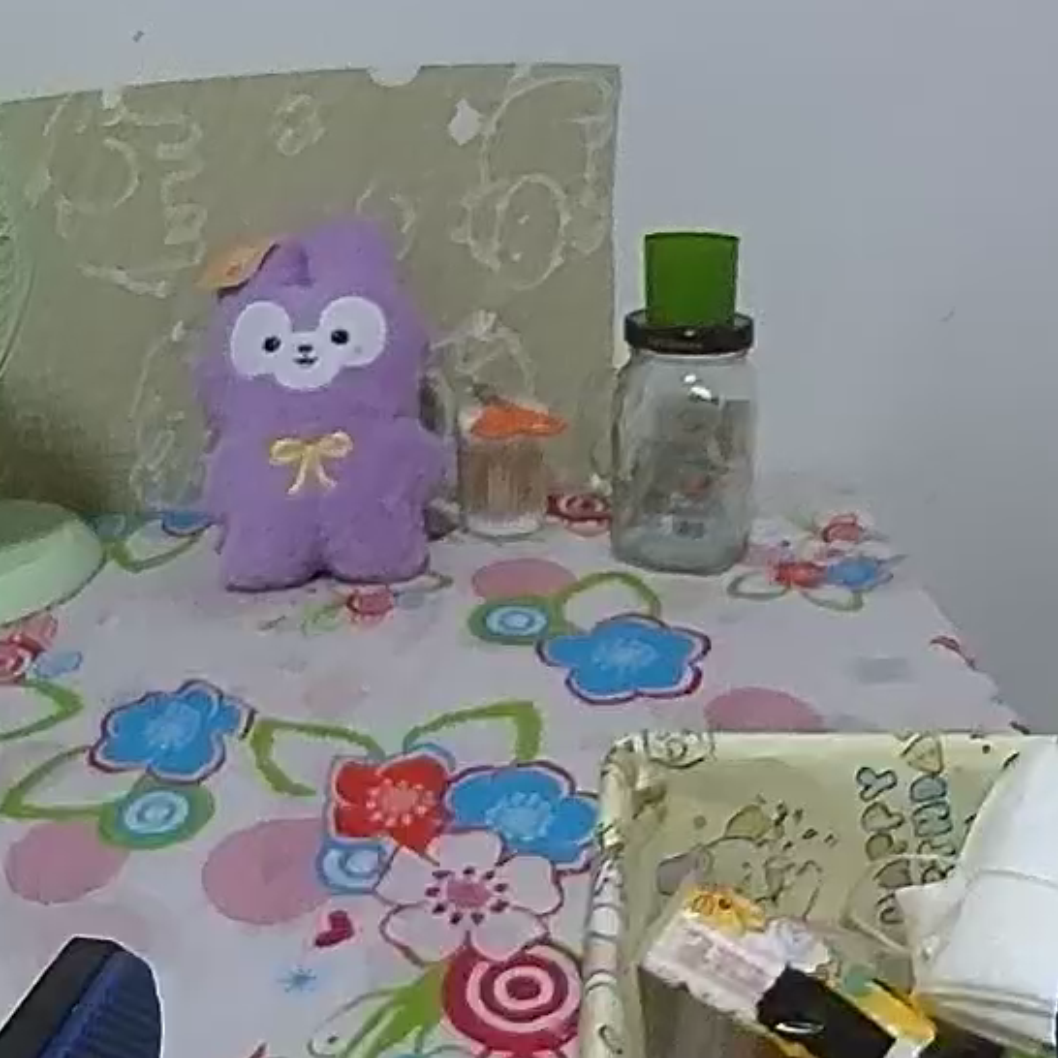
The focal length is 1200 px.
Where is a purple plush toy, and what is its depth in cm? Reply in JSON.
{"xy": [328, 466], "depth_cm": 64.5}
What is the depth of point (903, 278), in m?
0.77
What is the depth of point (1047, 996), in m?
0.26
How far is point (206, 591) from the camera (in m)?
0.66
